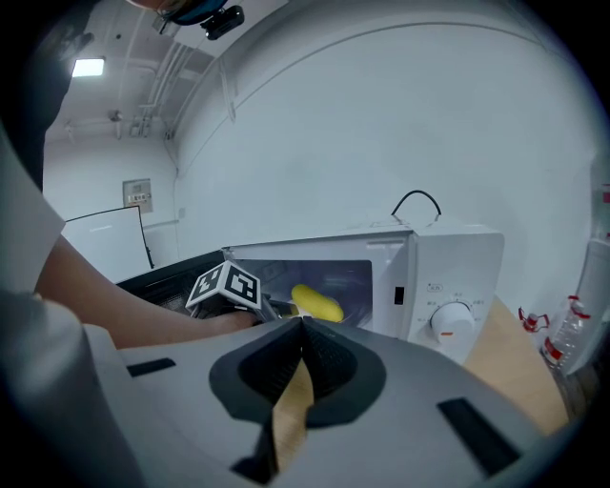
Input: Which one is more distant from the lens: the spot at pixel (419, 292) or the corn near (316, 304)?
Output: corn near (316, 304)
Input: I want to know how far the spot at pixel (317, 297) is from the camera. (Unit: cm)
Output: 31.7
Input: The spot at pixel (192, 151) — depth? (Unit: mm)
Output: 1305
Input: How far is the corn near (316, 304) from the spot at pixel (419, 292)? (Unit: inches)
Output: 9.2
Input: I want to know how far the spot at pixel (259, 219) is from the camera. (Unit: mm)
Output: 952
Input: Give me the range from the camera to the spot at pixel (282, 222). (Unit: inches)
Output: 33.9
